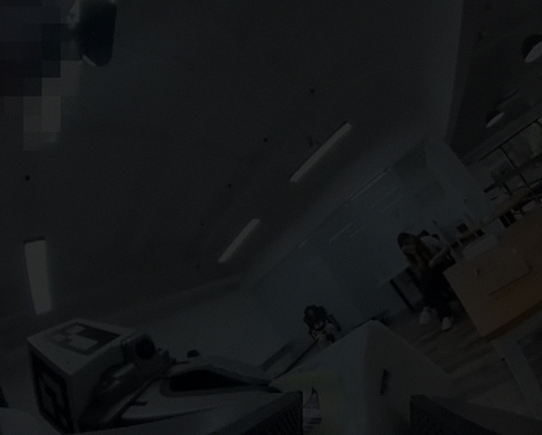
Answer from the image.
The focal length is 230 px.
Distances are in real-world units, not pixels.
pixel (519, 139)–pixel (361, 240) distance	5.27 metres
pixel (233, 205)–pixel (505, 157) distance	6.76 metres
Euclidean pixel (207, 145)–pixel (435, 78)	3.07 metres
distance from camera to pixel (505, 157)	4.26 metres
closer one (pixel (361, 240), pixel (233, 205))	Pixel (361, 240)
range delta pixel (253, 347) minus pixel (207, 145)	1.11 metres
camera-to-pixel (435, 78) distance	2.30 metres
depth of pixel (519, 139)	3.96 metres
